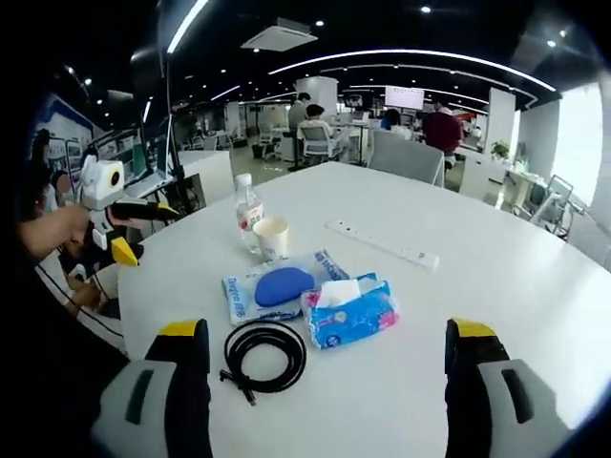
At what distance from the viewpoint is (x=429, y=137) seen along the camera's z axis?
2219mm

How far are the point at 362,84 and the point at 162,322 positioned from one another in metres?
6.395

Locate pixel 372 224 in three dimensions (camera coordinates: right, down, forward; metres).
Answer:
(0.142, -0.024, 0.557)

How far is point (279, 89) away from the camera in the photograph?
5010mm

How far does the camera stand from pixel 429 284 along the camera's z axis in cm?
36.2

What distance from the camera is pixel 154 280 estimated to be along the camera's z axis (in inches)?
14.39

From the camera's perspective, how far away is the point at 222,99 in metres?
4.567

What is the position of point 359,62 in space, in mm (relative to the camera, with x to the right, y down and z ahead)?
(964, -4413, 3797)

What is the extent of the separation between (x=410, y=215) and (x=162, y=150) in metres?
0.987

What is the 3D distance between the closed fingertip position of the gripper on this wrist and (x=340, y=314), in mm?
163

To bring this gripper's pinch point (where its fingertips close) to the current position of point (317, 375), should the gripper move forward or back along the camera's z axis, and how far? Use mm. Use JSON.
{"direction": "forward", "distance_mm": 102}

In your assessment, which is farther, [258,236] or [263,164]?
[263,164]

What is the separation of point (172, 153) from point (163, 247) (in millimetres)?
534

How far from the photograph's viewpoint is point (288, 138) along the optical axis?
155.26 inches

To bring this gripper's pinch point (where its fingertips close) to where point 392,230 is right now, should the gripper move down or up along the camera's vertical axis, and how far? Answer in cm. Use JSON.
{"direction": "up", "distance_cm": 6.3}

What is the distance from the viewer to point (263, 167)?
4.028 metres

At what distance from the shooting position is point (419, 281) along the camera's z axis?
0.371 m

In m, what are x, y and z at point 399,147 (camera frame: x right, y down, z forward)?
(0.453, -0.501, 1.052)

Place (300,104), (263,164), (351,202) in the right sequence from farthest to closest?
(263,164) → (300,104) → (351,202)

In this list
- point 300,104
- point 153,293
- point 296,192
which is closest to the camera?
point 153,293

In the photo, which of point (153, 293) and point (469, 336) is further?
point (153, 293)

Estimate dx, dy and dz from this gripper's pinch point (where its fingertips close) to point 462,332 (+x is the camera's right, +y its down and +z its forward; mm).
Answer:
(60, -5, -52)

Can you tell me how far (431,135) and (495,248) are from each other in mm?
2384

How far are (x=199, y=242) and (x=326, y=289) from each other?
0.433 metres

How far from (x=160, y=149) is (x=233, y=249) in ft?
2.141

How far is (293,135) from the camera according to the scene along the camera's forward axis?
11.816 feet

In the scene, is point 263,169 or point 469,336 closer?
point 469,336
